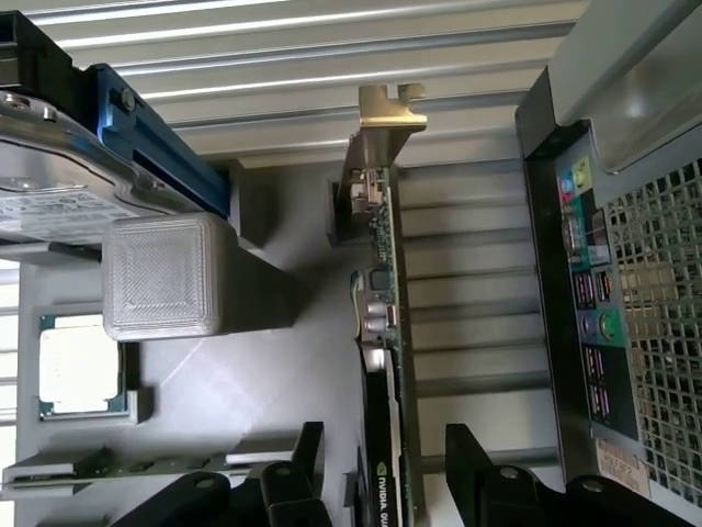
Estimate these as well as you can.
**Compute the depth of the computer case located at (570, 144) in camera coordinates. Answer in a sentence.**
From the look of it, the computer case located at (570, 144) is 8.1 inches from the camera.

**Under 5 inches from the camera, the grey holder located at (253, 384)? Yes or no?**
No.

**How far away from the viewer does the surface at (330, 127) sit? Answer in a sentence.**
The photo places the surface at (330, 127) at a depth of 10.0 inches.

**Depth check: which is nearer the camera, the surface at (527, 310) or the gpu located at (386, 318)? Answer in a sentence.**
Out of the surface at (527, 310) and the gpu located at (386, 318), closest to the camera is the gpu located at (386, 318).

**Which one is closer to the lens, the surface at (440, 423) or the surface at (616, 161), in this image? Answer in a sentence.**
Of the surface at (440, 423) and the surface at (616, 161), the shallower in depth is the surface at (616, 161).

